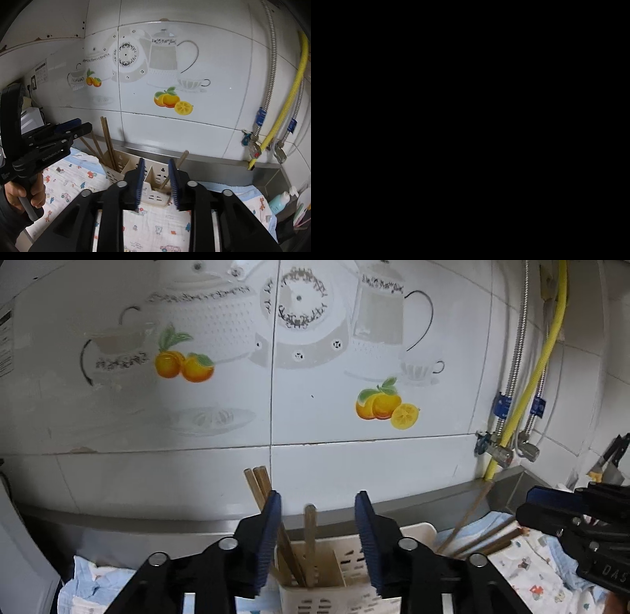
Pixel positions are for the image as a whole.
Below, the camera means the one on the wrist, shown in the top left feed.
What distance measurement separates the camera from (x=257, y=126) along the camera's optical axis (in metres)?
0.226

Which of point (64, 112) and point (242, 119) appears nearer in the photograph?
point (242, 119)

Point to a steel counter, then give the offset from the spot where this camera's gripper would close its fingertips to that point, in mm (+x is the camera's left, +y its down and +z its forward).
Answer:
[223, 165], offset (-215, 68, 193)

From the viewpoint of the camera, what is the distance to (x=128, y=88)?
29.7 centimetres

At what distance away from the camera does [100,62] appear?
0.885 feet

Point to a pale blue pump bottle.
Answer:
[280,201]

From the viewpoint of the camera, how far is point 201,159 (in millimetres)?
338

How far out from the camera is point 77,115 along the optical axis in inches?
15.87

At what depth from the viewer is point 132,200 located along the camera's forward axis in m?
0.069

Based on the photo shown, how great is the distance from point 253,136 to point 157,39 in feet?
1.119

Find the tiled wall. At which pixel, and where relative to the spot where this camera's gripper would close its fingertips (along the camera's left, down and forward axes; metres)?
(175, 126), offset (-0.054, -0.052, 0.195)

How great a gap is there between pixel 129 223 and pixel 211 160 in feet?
1.022

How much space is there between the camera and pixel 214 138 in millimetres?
313

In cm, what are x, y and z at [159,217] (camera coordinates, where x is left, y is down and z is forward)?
(-1.1, 25.0, 28.2)

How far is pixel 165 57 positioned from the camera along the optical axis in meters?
0.235

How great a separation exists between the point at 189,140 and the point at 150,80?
196 millimetres

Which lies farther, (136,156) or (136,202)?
(136,156)

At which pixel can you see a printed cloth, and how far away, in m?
(155, 228), 0.251 m

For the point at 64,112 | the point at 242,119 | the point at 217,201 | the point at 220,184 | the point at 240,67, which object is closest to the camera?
the point at 217,201

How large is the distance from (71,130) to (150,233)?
315mm

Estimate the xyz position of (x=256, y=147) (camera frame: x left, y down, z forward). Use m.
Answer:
(-0.257, 0.039, 0.221)
